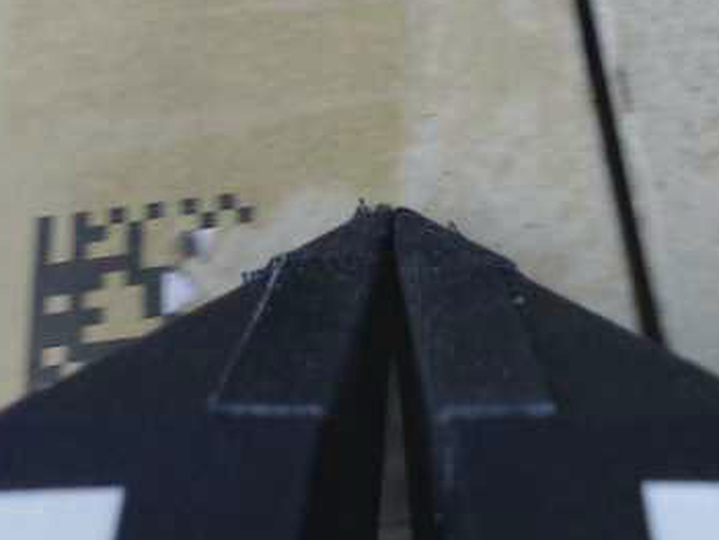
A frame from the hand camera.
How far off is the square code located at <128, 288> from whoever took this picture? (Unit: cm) Roughly 17.2 centimeters
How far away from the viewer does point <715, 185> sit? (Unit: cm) Roughly 17.4 centimeters
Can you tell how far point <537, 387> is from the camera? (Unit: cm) Roughly 10.2 centimeters
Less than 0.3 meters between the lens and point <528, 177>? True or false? True
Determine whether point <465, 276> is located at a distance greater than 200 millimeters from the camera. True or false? False
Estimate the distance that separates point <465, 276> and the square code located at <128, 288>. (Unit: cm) Roughly 5.8 centimeters
